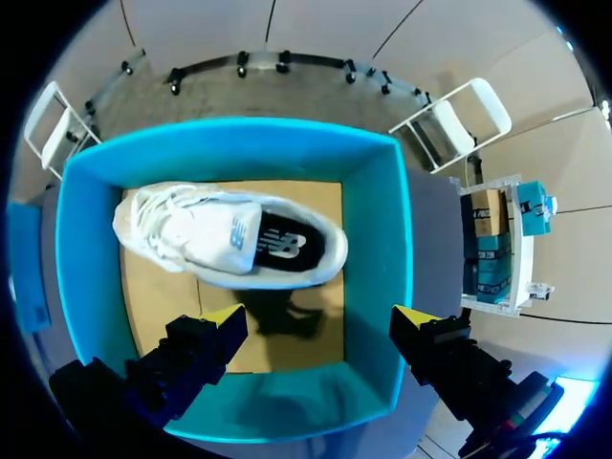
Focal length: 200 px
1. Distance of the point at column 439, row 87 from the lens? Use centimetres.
I'd estimate 124.9 centimetres.
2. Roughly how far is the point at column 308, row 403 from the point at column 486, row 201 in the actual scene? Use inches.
It comes to 51.2 inches.
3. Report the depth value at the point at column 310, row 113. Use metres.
That's 1.135 metres.
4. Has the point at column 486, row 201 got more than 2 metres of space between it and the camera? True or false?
false
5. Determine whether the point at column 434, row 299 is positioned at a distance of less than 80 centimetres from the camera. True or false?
true
